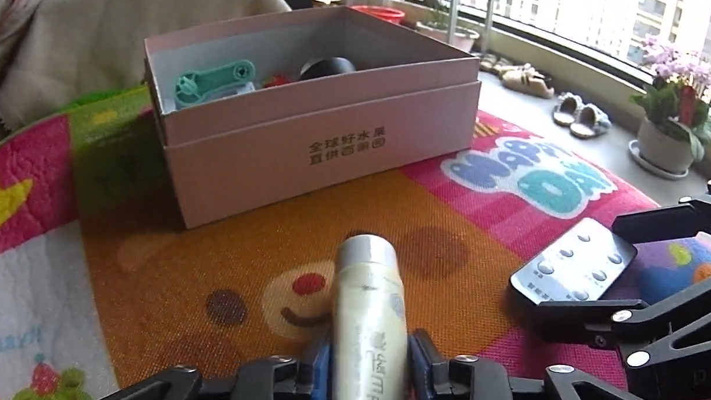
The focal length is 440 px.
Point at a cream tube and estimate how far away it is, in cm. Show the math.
Pixel: (368, 294)
Edges: (332, 350), (408, 344)
Span in pixels = √((408 - 332)² + (350 - 344)²) = 76 px
Physical span ≈ 2.3 cm
Distance = focal length · physical span / span in pixels = 440 · 2.3 / 76 = 13.3 cm
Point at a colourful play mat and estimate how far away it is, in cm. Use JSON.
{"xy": [164, 258], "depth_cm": 20.5}
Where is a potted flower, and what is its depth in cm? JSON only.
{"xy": [671, 124], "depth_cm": 125.8}
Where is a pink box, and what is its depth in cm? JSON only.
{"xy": [321, 130], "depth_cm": 22.8}
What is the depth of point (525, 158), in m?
0.291
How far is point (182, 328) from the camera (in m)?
0.172
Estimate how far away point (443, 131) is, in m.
0.274
